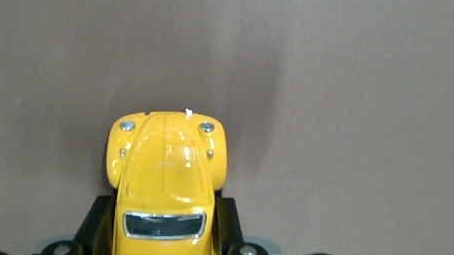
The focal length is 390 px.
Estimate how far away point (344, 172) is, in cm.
17.0
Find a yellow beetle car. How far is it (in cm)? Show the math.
Position in the image: (166, 156)
Endpoints: (115, 213), (213, 213)
Size in the image = 213 − 115 = 98 px
Real size ≈ 3.4 cm
Distance from the camera = focal length × real size / size in the image = 390 × 3.4 / 98 = 13.5 cm
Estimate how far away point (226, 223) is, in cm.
13.5
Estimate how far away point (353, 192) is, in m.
0.17
